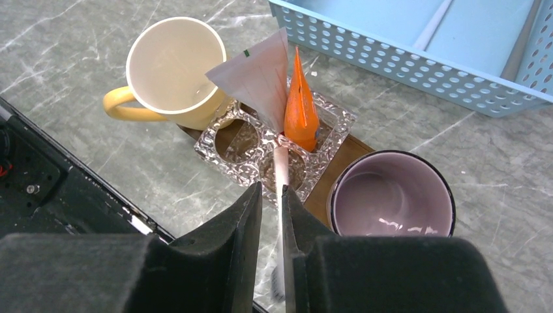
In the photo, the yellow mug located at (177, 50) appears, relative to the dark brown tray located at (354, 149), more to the left.
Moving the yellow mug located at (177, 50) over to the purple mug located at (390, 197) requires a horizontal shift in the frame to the right.
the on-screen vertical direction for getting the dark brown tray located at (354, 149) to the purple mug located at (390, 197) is down
